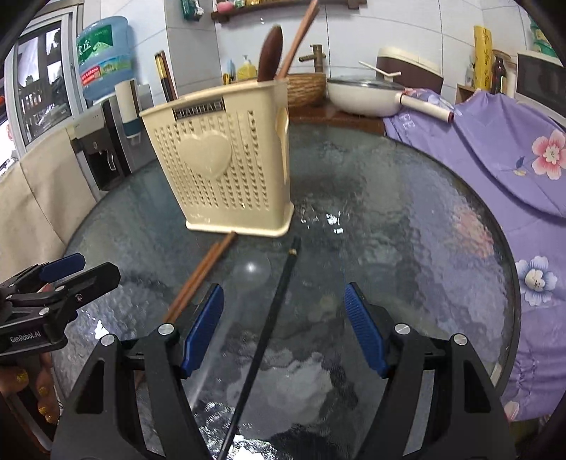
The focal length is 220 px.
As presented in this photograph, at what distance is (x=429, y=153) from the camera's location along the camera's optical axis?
51.2 centimetres

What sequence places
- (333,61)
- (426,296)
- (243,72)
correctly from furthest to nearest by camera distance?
(243,72) → (333,61) → (426,296)

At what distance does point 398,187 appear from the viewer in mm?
299

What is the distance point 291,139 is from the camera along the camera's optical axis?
1.569ft

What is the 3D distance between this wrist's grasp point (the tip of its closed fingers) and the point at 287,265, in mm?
79

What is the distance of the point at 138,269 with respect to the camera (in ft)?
0.712

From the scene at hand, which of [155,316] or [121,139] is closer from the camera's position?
[155,316]

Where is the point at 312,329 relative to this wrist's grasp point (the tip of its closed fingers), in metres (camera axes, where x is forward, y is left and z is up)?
(0.028, -0.022, -0.043)

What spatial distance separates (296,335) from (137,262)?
0.210 metres

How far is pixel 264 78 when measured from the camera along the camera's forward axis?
0.133 m

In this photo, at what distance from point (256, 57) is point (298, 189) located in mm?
1019

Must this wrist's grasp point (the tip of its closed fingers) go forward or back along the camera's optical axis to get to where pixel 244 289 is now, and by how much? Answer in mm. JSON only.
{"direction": "forward", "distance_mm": 62}

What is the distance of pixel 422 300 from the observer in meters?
0.161

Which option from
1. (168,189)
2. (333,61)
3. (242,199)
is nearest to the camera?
(242,199)

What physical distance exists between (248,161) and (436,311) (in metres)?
0.217

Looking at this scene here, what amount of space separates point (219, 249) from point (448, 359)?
215 millimetres

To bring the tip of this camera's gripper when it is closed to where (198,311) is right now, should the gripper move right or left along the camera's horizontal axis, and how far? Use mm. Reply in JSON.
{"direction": "left", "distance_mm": 38}

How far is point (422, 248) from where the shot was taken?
0.672 ft

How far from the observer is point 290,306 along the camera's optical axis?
174mm

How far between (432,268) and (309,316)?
0.451ft

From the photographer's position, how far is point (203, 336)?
79mm

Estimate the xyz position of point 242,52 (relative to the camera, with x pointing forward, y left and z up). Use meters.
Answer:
(0.863, 0.213, 0.929)

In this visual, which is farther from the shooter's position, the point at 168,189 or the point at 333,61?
the point at 333,61

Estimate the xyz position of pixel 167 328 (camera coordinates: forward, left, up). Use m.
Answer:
(0.070, 0.045, -0.039)

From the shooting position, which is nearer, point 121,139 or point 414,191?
point 414,191

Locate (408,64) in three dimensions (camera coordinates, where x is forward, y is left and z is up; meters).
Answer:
(0.551, -0.482, 0.631)

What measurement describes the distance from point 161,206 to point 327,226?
0.260m
